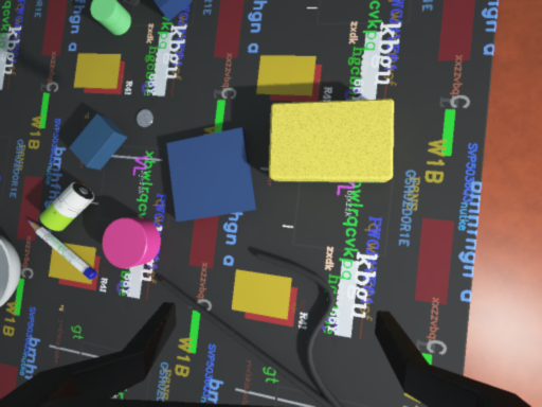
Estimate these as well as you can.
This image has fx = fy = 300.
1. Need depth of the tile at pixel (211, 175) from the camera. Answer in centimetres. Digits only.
29.9
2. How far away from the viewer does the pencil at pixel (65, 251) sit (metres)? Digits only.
0.327
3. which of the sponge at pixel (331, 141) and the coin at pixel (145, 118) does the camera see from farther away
coin
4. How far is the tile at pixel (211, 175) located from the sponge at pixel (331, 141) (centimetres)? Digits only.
12.1
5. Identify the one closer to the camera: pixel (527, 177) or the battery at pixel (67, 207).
battery at pixel (67, 207)
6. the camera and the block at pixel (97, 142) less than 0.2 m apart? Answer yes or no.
No
